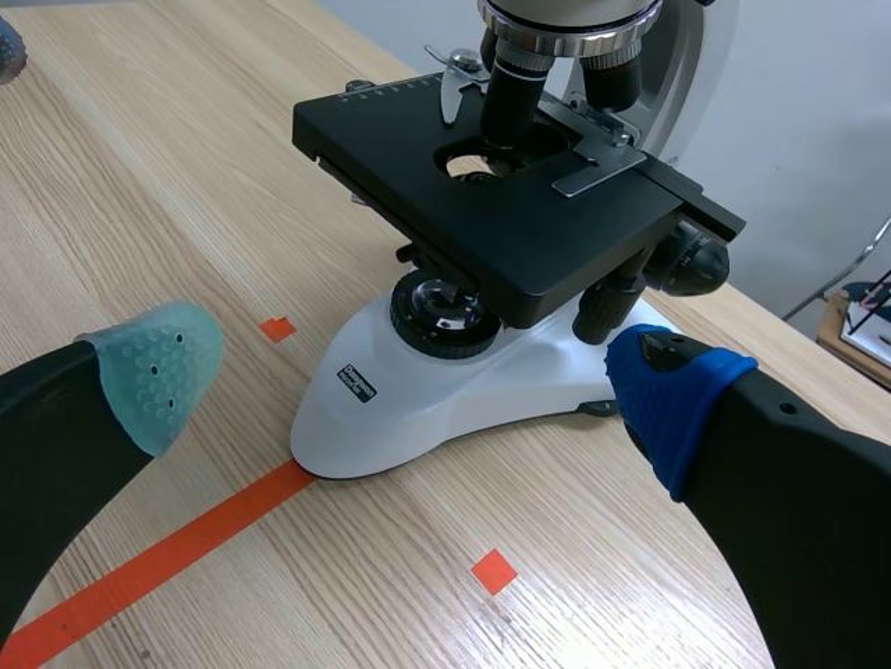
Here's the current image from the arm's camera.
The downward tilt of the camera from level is 47 degrees.
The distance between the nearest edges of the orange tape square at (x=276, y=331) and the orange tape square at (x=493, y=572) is 198 mm.
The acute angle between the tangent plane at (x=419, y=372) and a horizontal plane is 33 degrees.
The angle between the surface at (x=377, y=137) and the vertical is 88 degrees.
